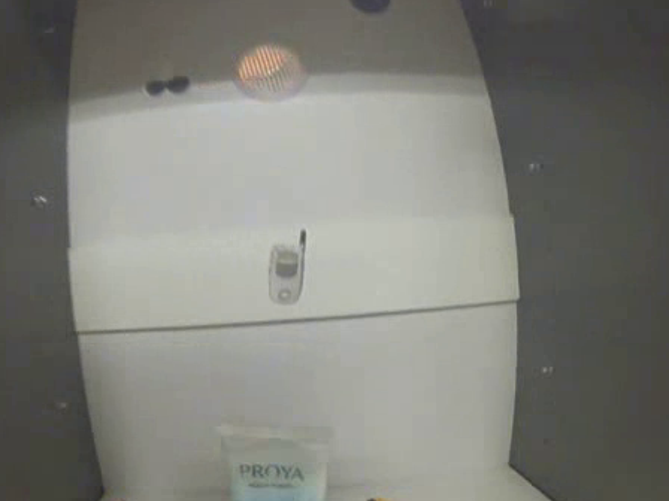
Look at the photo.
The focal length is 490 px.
Operator: I'd like the distance from the camera to pixel [121, 91]. Give it in inches.
Robot: 14.0 inches
Operator: If I'm looking through this camera, how far away is the white shelf seen at [405, 270]? Give it in inches.
Robot: 14.0 inches
Operator: Roughly how far is the white shelf seen at [405, 270] from pixel [348, 465] in the actual scene? Give it in inches.
Robot: 7.0 inches
Operator: What's the distance from my viewpoint to pixel [274, 3]? Give it in inches.
Robot: 15.0 inches
Operator: Estimate the distance from the camera to pixel [99, 318]. Give it in inches.
Robot: 13.0 inches
Operator: What's the range from the camera to pixel [263, 102]? Give it in inches.
Robot: 14.4 inches
Operator: Estimate the camera's range to pixel [229, 45]. Give it in inches.
Robot: 14.6 inches
Operator: What is the Euclidean distance between pixel [229, 45] and pixel [99, 318]? Give it in inches.
Robot: 10.8 inches
